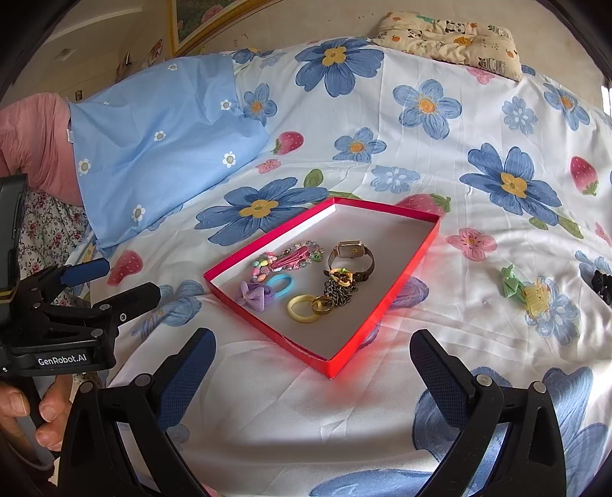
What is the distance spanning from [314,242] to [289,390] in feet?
0.769

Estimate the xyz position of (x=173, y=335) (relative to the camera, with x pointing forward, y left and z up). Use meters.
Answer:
(0.207, 0.143, -0.077)

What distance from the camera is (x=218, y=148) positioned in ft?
2.027

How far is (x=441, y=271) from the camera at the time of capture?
260mm

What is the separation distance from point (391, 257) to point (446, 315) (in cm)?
11.7

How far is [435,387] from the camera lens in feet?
0.253

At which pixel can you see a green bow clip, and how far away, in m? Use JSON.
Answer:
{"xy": [511, 281], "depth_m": 0.202}

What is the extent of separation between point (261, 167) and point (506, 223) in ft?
2.106

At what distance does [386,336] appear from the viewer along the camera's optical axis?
197mm

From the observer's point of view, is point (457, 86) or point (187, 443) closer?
point (187, 443)

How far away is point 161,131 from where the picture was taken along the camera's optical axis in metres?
0.606

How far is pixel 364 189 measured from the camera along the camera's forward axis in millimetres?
499

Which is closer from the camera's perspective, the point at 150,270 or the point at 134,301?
the point at 134,301

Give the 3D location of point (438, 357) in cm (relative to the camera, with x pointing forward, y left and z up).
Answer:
(7.9, -5.1, -3.9)

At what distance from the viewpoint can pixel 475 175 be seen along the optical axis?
44.0 cm

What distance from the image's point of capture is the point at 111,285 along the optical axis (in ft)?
1.124

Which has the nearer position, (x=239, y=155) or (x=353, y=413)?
(x=353, y=413)

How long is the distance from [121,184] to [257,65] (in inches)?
24.39
